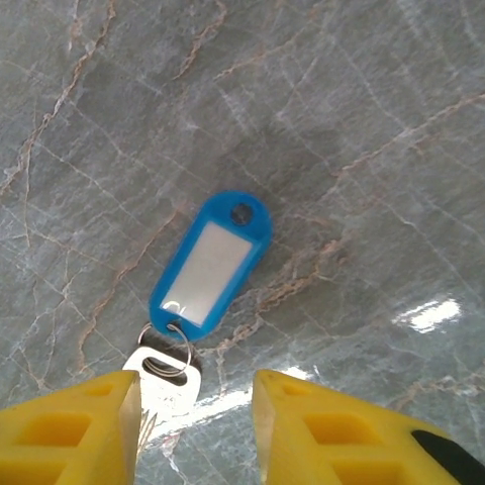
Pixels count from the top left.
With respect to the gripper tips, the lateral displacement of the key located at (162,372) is 0.01 meters to the left.
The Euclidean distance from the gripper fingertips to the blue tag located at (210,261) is 0.03 meters.
